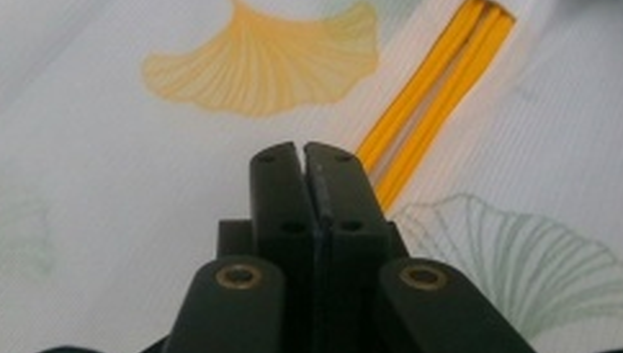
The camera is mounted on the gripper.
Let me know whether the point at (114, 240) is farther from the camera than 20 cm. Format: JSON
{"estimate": false}

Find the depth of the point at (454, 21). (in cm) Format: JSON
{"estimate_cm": 14}

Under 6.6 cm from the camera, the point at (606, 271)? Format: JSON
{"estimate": false}

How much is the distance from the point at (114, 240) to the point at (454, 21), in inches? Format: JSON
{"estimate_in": 4}

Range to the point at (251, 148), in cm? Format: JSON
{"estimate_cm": 12}

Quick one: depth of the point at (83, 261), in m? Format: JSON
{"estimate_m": 0.11}

